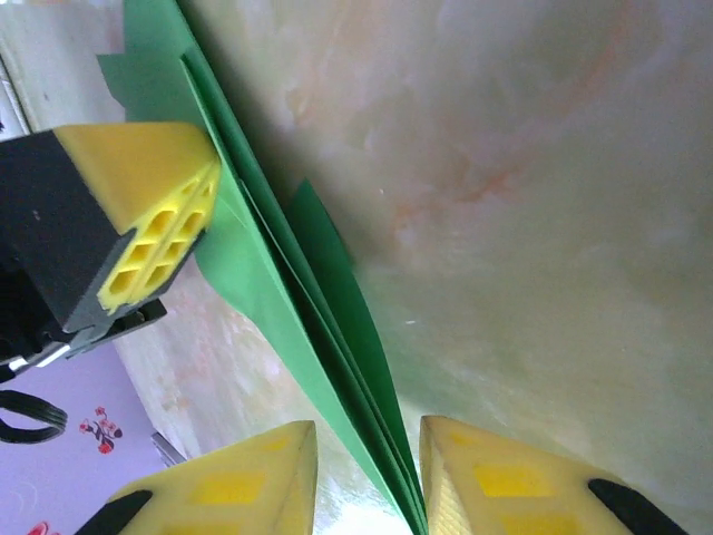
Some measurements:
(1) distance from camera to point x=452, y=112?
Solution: 7.3 centimetres
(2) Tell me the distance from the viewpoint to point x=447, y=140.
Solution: 7.6 centimetres
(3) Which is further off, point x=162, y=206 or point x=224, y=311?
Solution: point x=224, y=311
